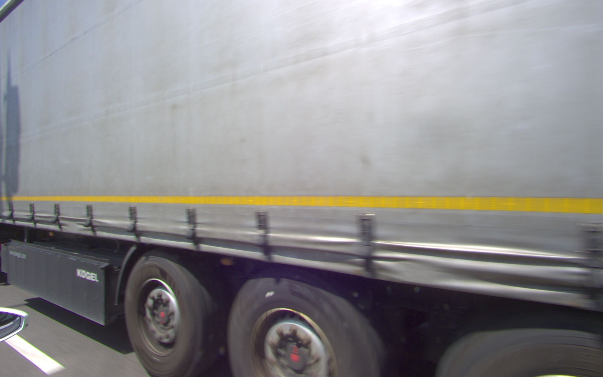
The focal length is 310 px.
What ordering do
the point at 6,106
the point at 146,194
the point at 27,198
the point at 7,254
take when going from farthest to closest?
the point at 7,254
the point at 6,106
the point at 27,198
the point at 146,194

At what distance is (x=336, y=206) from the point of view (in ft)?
4.95

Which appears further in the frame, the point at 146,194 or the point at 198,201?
the point at 146,194

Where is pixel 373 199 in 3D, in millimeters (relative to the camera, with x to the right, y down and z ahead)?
(341, 24, 1457)

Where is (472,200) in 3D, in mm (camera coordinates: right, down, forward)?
(707, 25, 1279)

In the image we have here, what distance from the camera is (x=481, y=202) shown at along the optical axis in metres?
1.29

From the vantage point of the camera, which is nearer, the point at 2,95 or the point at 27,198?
the point at 27,198

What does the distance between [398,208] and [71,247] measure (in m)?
4.42

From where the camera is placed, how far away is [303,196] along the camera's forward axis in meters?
1.63

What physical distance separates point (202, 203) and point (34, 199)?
3.21 metres

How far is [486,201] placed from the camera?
128 cm

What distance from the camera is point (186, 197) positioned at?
2.15 meters

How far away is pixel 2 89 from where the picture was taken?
4.34 metres

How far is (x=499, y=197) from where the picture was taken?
1243mm

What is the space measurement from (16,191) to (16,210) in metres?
0.25

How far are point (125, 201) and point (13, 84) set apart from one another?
10.3ft

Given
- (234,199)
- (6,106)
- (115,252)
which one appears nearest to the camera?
(234,199)

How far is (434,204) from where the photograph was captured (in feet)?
4.51

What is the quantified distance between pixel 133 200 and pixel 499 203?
8.11 feet

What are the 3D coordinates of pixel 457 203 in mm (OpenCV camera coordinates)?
(670, 39, 1328)

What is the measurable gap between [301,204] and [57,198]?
3260mm

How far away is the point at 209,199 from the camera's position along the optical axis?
6.59ft
